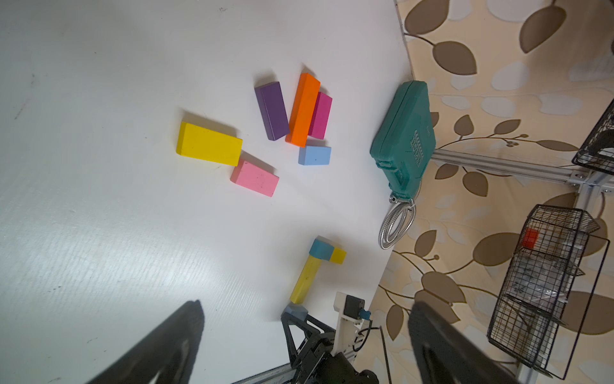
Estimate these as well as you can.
If we only count the gripper's forward direction, how far is the bar seen at x=305, y=279 from the fingertips in centimeters?
Answer:
23.1
In this image, how far are the gripper's fingertips from the teal block seen at x=321, y=250 in centimeters?
Answer:
32.9
How far do I shift left or right to line up with the small yellow block seen at x=339, y=256 in centimeters?
Answer:
right by 7.3
Which side of the fingers is the bar seen at x=305, y=279 on, and how far over in centimeters?
Answer:
left by 0.1
tcp to the small yellow block seen at x=339, y=256 along the approach axis, how far
Measure in centimeters.
Answer:
30.0
